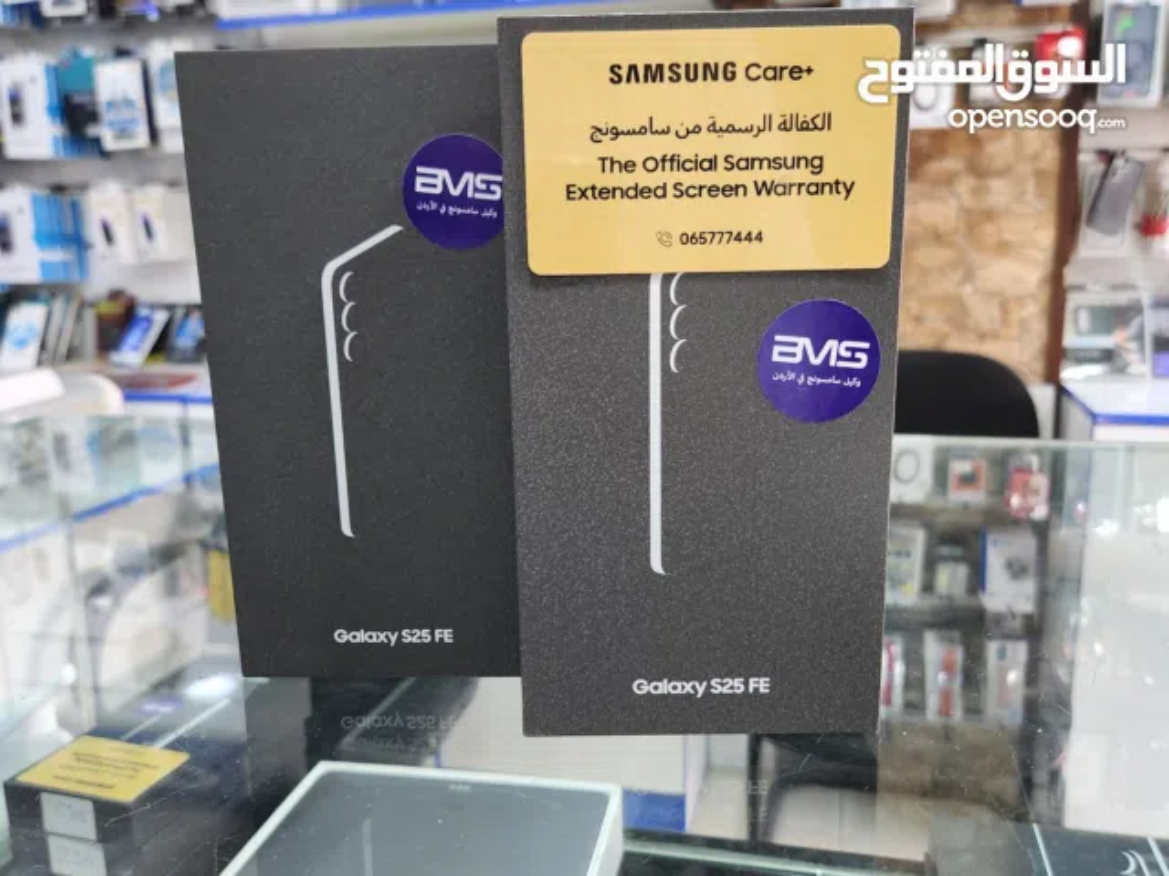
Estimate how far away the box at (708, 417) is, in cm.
19.7
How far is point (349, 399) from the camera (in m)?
0.211
